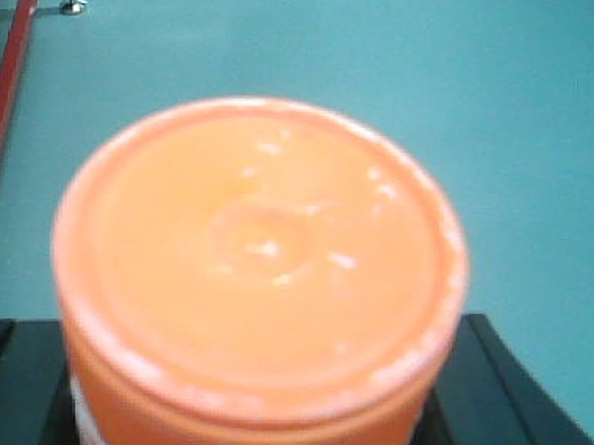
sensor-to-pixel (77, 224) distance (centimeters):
9.1
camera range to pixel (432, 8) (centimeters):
228.0
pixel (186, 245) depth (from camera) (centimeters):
9.1
